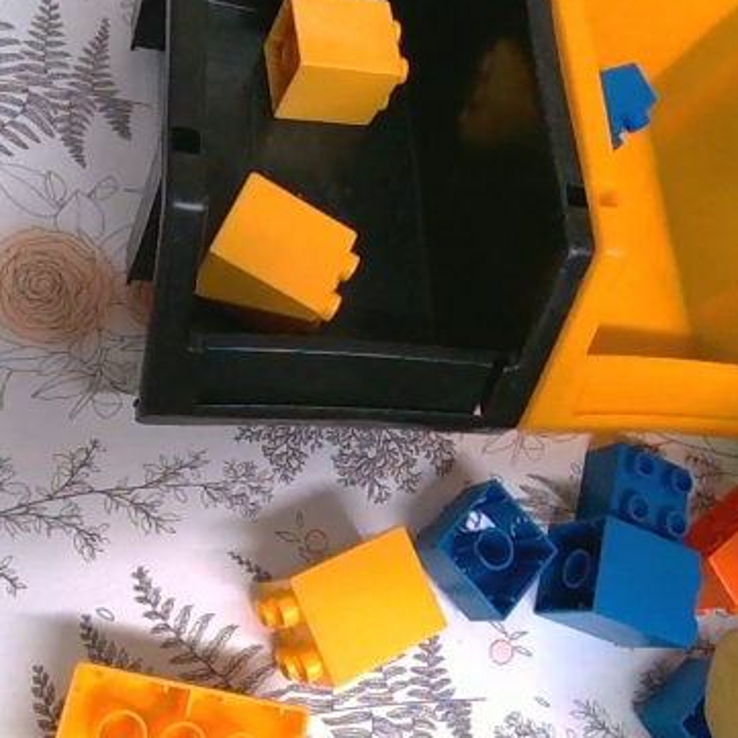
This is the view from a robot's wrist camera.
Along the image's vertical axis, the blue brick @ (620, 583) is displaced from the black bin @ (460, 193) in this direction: down.
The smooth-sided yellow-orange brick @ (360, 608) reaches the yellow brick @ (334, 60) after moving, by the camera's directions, 0.005m to the left, 0.171m up and 0.050m forward.
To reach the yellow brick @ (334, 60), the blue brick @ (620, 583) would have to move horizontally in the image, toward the left.
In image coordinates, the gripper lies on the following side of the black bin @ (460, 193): left.
